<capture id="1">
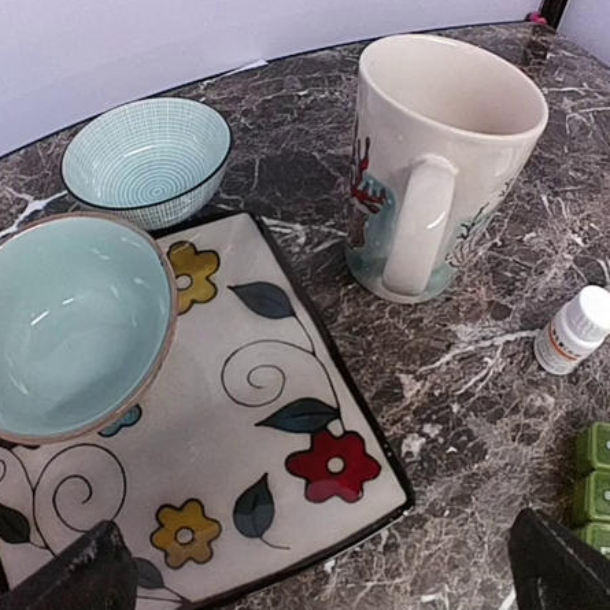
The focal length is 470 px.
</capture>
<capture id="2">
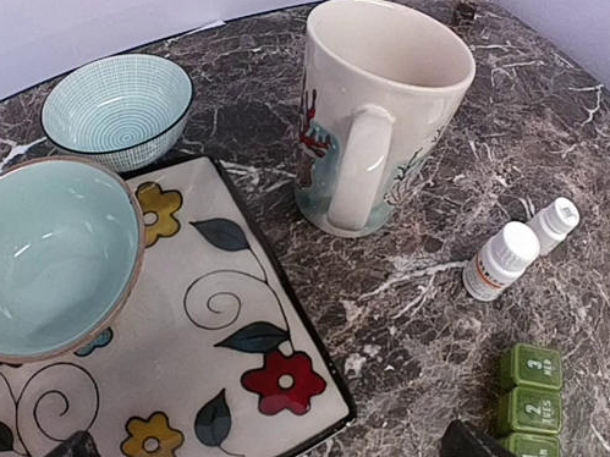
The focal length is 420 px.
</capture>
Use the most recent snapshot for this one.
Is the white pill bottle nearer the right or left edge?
Right.

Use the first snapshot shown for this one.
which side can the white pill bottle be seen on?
Right.

